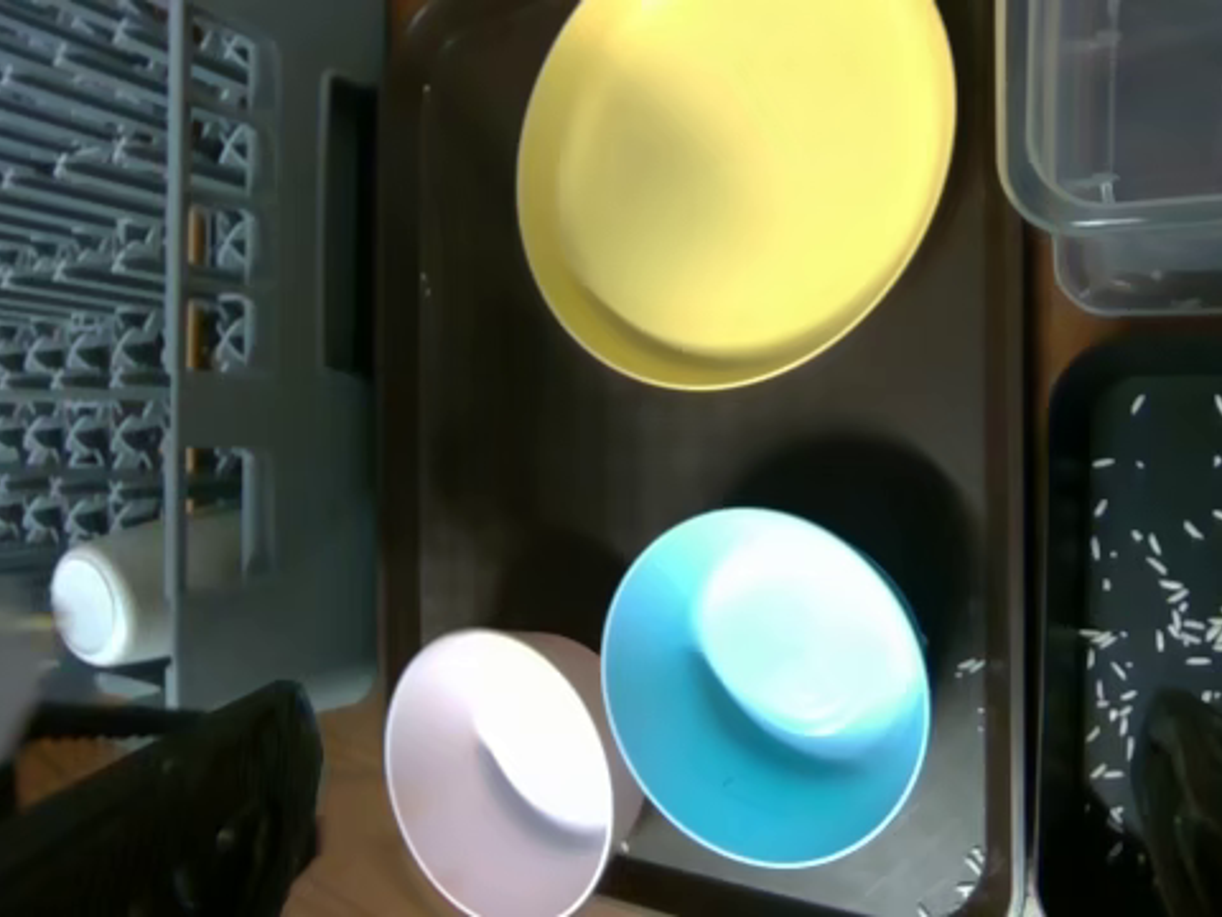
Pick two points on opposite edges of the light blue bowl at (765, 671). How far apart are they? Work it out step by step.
Physical size ≈ 11.6 cm
Edge pixels: (604, 689), (927, 689)
Size in pixels = 927 - 604 = 323 px
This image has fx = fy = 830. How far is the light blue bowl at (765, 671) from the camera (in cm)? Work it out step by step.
Depth = focal length · physical size / size in pixels = 830 · 11.6 / 323 = 29.8 cm
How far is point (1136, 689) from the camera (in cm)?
26.5
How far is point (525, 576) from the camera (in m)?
0.382
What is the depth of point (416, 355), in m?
0.412
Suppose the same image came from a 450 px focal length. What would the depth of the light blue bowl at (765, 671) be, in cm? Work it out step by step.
Depth = focal length · physical size / size in pixels = 450 · 11.6 / 323 = 16.2 cm
